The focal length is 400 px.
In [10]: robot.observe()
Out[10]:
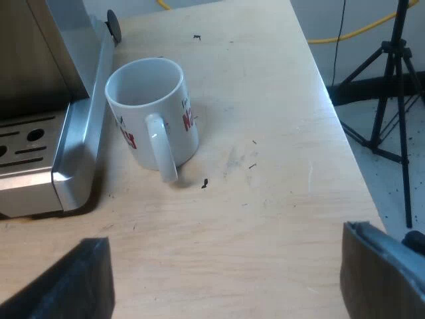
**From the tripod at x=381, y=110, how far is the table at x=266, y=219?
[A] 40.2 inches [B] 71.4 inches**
A

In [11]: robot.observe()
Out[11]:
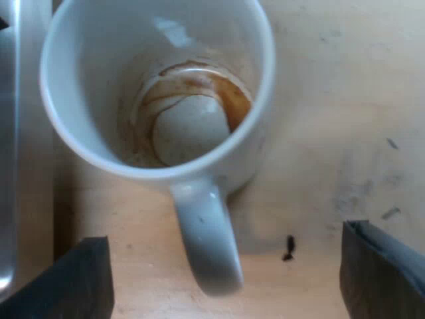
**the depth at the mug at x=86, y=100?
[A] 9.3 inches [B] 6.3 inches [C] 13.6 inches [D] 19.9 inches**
B

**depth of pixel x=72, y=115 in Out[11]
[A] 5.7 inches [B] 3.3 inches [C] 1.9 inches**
A

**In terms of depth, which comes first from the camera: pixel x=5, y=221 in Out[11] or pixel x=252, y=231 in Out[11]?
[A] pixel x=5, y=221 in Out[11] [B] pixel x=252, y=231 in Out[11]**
A

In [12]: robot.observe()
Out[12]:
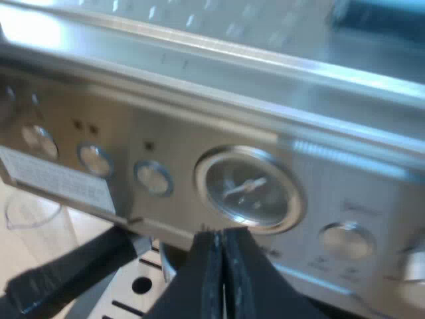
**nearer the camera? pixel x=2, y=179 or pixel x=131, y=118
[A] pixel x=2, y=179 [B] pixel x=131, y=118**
B

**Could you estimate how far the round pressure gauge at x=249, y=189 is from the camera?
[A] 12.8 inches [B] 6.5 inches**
B

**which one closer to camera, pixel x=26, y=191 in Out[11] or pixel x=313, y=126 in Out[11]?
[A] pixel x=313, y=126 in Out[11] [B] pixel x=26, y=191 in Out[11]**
B

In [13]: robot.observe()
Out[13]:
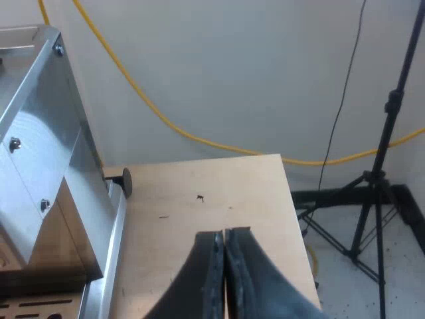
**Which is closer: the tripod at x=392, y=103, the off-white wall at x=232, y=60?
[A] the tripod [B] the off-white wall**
A

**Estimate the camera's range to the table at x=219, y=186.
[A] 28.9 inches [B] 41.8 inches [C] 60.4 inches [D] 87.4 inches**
A

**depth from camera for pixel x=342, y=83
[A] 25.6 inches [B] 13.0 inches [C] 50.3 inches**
C

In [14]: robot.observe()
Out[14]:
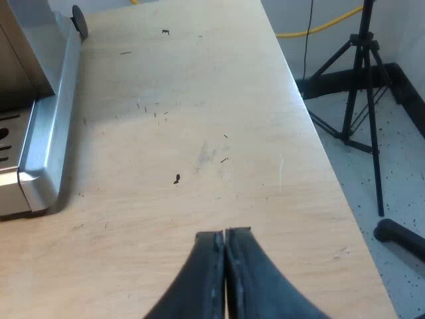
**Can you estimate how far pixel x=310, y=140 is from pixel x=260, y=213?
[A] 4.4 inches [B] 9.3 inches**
A

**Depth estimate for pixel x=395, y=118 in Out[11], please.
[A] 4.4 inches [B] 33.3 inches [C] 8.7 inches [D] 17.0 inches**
C

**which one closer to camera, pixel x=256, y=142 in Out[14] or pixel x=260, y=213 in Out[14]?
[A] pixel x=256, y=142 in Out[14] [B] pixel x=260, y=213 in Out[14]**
B

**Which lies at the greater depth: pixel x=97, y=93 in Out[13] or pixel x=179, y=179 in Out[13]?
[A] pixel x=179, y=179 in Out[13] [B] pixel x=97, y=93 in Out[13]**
B

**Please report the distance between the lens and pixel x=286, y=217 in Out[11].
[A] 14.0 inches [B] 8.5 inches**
B

